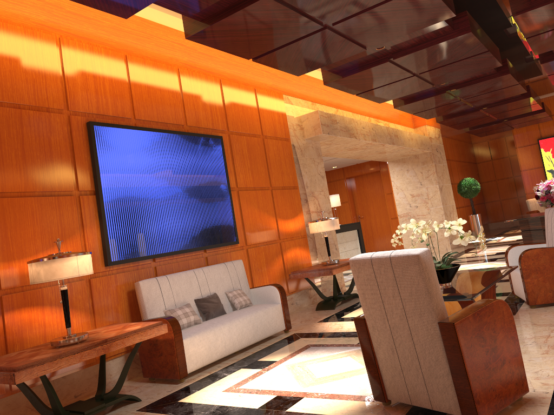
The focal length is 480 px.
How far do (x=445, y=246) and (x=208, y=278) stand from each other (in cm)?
941

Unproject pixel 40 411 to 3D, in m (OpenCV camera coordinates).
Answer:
(-1.74, 1.65, 3.54)

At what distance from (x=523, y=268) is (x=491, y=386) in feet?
8.94

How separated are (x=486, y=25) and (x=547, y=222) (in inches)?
179

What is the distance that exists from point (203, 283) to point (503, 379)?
337 cm

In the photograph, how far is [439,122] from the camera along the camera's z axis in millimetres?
12043

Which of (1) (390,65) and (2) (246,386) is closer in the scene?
(2) (246,386)

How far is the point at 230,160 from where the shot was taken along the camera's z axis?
6.55m

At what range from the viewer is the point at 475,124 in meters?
13.2

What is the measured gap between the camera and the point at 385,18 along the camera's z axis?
519 centimetres

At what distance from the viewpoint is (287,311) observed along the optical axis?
5681 millimetres

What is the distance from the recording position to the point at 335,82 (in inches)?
285

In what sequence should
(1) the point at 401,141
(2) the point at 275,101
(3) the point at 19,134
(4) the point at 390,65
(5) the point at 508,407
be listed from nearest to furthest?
(5) the point at 508,407
(3) the point at 19,134
(4) the point at 390,65
(2) the point at 275,101
(1) the point at 401,141

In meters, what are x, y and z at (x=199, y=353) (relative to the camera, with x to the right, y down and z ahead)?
(-0.72, 1.54, 4.46)

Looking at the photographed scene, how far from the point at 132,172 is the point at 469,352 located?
3.78m

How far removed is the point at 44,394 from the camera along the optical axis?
13.2 ft

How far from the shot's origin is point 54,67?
464 centimetres

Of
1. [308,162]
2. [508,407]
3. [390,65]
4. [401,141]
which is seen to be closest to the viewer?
[508,407]

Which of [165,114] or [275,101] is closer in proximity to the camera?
[165,114]

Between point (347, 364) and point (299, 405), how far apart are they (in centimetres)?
87

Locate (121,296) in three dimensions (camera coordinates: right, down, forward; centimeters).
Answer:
(-154, 107, 476)

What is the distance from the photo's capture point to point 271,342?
530 cm

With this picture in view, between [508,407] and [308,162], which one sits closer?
[508,407]
